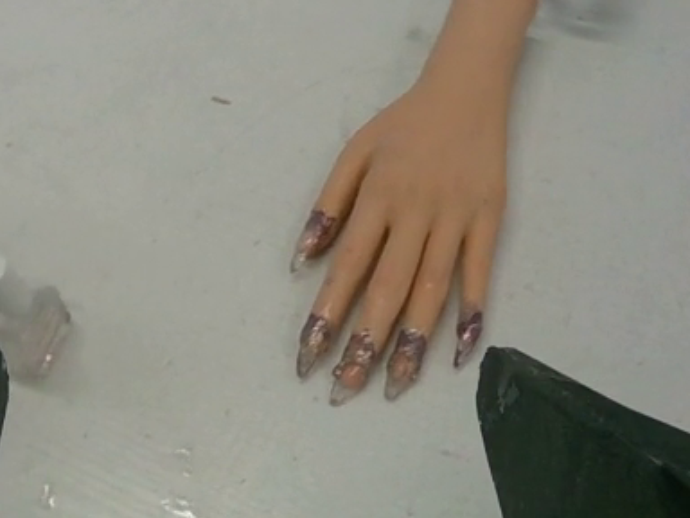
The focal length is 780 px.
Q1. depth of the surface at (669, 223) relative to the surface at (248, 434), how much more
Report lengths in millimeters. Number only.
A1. 73

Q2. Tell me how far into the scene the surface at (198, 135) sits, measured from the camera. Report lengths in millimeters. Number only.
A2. 434

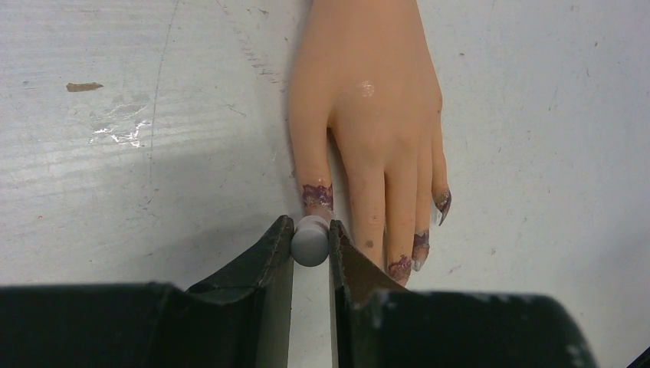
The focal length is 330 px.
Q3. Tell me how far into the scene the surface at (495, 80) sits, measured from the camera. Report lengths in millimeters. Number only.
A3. 244

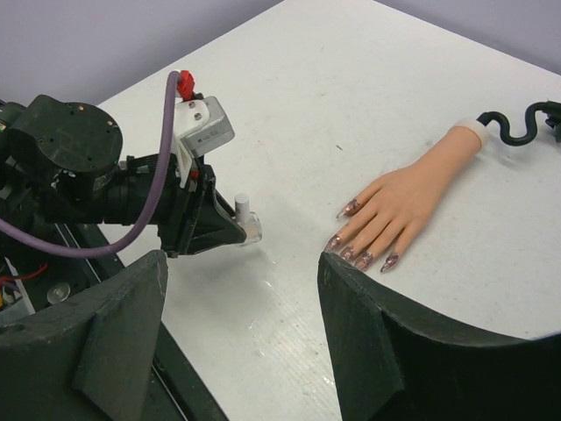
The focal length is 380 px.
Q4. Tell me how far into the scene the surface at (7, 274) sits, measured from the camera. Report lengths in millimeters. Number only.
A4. 471

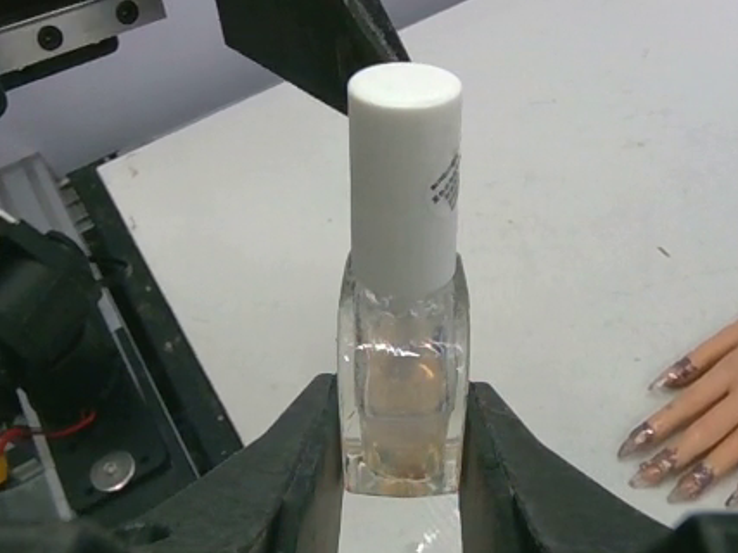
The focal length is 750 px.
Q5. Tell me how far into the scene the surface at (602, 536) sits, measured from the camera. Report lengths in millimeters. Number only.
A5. 70

